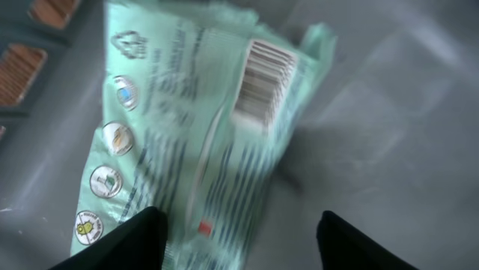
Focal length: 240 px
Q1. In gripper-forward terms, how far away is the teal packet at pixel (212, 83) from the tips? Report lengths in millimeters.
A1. Roughly 17 mm.

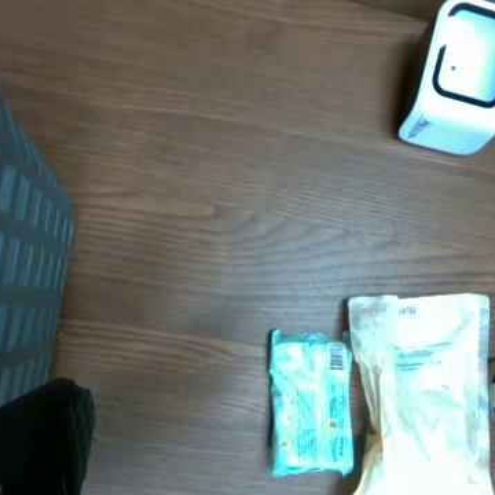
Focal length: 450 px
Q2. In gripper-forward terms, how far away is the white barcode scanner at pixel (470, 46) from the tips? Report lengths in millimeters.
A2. Roughly 385 mm.

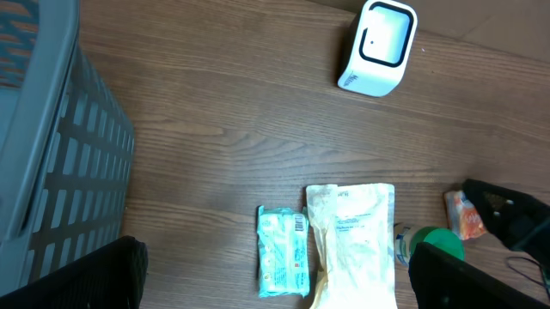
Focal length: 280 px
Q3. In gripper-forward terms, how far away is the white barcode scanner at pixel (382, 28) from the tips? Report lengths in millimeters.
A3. Roughly 385 mm.

